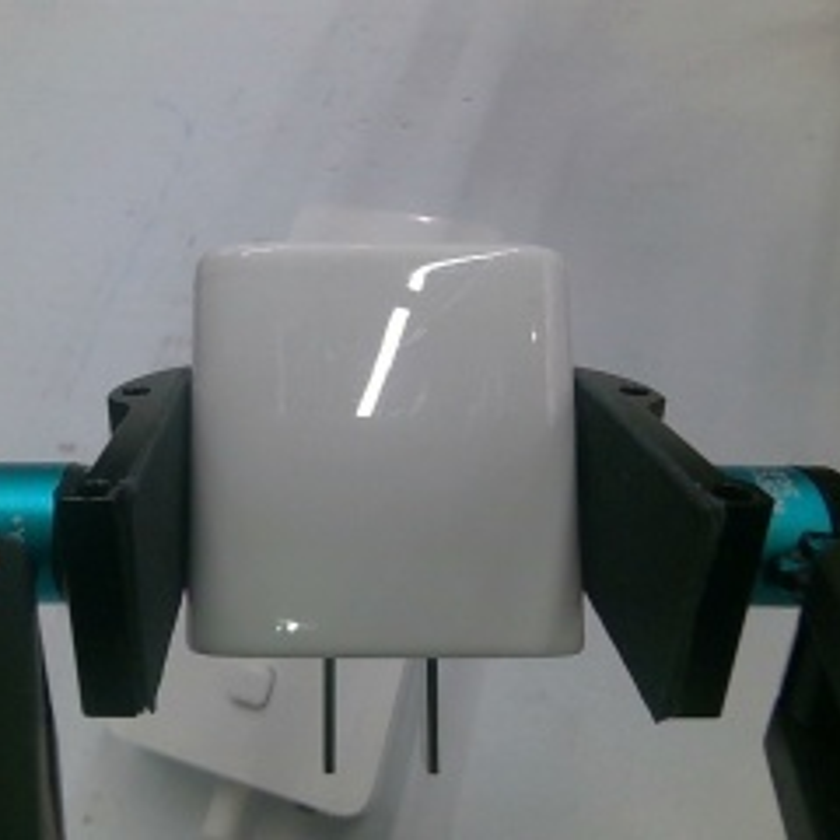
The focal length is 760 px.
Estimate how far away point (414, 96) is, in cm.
39.4
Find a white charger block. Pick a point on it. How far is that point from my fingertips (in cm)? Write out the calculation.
Where the fingertips would meet: at (373, 470), depth ≈ 11.4 cm
White charger block: at (383, 470), depth ≈ 9.6 cm
Forward = object depth − fingertip depth = 9.6 − 11.4 = -1.8 cm
Right of the fingertips ≈ 0.0 cm
Down from the fingertips ≈ -0.1 cm
Distance = √(forward² + right² + down²) = √((-1.8)² + 0.0² + (-0.1)²) = 1.8 cm
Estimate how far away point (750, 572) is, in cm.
7.4
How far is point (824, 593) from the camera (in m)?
0.070
